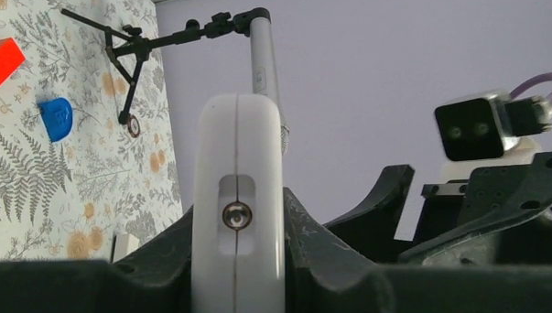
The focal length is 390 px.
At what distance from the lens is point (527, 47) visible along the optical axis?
2.607 feet

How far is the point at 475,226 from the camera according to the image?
17.1 cm

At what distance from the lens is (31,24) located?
17.42 inches

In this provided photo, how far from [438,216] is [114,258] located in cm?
45.0

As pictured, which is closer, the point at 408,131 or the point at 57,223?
the point at 57,223

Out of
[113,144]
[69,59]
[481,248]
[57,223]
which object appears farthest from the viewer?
[113,144]

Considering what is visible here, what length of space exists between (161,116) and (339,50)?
0.400 m

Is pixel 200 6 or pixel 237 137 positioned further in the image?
pixel 200 6

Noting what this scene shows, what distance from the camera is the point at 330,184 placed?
0.836m

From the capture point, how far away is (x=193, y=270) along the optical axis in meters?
0.074

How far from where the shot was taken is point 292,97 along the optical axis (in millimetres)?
849

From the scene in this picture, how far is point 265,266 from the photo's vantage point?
69 millimetres

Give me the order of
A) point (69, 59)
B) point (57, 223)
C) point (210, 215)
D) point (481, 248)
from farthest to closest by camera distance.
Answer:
1. point (69, 59)
2. point (57, 223)
3. point (481, 248)
4. point (210, 215)

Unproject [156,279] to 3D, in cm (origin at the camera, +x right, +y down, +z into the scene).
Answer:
(-2.0, 2.0, 6.5)

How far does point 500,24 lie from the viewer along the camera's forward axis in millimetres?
803

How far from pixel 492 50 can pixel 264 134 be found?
0.874m

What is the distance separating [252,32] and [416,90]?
421mm

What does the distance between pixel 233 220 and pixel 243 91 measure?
2.652 ft

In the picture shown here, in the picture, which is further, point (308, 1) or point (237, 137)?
point (308, 1)

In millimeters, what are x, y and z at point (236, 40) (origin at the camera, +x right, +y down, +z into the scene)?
(-89, -258, 866)

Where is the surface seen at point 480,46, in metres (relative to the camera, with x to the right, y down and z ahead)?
(0.412, -0.224, 0.806)

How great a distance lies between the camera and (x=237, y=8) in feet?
2.839

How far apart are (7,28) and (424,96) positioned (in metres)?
0.723
